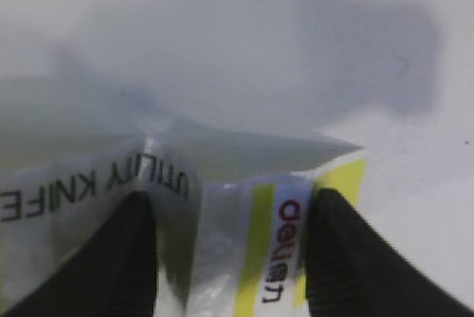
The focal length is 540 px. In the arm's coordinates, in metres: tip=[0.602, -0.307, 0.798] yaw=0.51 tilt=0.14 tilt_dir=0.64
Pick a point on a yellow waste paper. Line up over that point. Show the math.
Yellow waste paper: pixel (260, 246)
Spot straight below the gripper: (228, 206)
Offset right in the picture ≈ 0.004 m
Offset up in the picture ≈ -0.002 m
Picture right, in the arm's axes = (cos(yaw), sin(yaw)) = (cos(0.51), sin(0.51)) = (0.873, 0.488)
Picture up, in the arm's axes = (-sin(yaw), cos(yaw)) = (-0.488, 0.873)
Move = offset right × picture right + offset up × picture up = 0.004 × (0.873, 0.488) + (-0.002) × (-0.488, 0.873) = (0.004, 0.000) m
New position = tip + move = (0.602, -0.307) + (0.004, 0.000) = (0.606, -0.307) m
Distance to move = √(0.004² + 0.000²) = 0.004 m
Lined up to begin with (within 0.02 m)? 0.004 < 0.02, so yes
